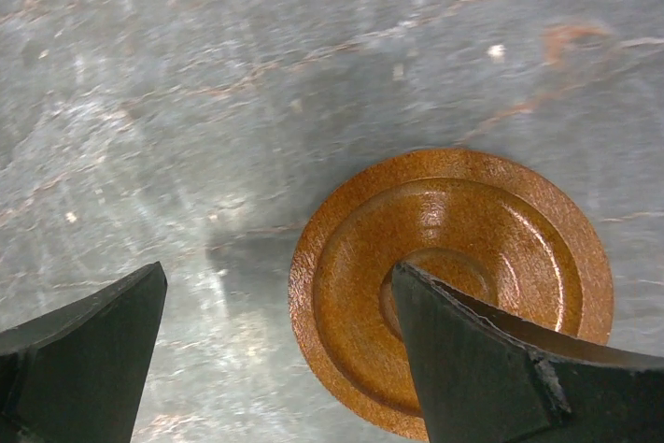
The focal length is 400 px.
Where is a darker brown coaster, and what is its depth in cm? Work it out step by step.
Pixel: (449, 209)
Endpoints: (303, 354), (576, 207)
Apparent size = √((576 − 303)² + (354 − 207)²) = 310 px
Real size ≈ 11.0 cm
Distance = focal length × real size ÷ apparent size = 400 × 11.0 ÷ 310 = 14.2 cm
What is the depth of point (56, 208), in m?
0.192
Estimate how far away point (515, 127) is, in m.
0.141
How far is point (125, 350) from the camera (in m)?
0.111
